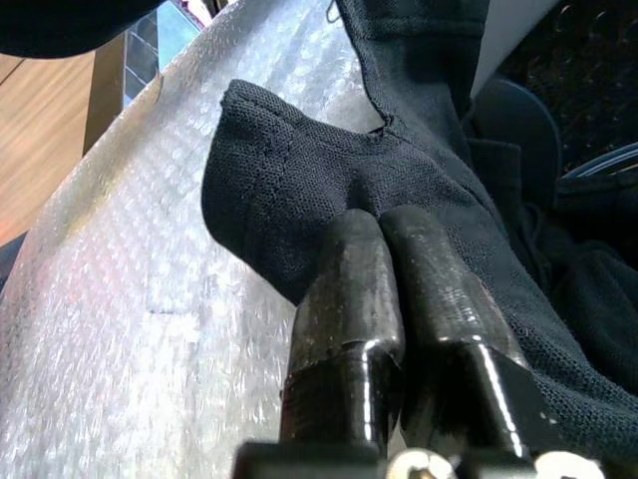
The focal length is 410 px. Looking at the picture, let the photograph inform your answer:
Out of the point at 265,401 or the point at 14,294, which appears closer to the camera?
the point at 265,401

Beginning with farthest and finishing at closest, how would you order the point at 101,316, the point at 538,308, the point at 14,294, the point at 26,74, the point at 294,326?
1. the point at 26,74
2. the point at 14,294
3. the point at 101,316
4. the point at 538,308
5. the point at 294,326

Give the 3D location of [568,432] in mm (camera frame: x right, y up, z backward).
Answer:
(44, -35, -70)

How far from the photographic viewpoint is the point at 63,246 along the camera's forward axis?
0.708 feet

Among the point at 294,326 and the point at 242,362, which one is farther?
the point at 242,362

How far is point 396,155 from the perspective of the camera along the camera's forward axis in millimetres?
117

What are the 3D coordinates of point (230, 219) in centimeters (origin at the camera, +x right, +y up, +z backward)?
(-2.5, 0.4, -11.1)

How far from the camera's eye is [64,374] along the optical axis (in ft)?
0.520

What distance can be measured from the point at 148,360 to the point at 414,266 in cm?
10.8

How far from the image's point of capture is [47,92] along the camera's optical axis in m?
0.734

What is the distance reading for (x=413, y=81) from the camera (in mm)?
151

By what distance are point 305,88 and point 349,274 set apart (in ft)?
0.383

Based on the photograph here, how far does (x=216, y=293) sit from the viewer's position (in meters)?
0.130

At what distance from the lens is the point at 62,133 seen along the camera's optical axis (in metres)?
0.624

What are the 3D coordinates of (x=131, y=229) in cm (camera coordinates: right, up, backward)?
(-8.5, 0.2, -18.1)

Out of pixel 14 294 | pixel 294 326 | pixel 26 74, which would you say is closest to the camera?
pixel 294 326

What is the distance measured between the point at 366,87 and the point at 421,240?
8.4 cm

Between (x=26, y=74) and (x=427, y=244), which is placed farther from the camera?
(x=26, y=74)

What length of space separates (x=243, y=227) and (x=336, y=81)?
74mm

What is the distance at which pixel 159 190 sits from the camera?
18.3 centimetres

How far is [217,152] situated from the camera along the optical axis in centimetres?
10.4

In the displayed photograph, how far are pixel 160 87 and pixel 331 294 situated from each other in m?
0.221

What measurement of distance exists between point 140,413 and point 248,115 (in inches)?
3.92
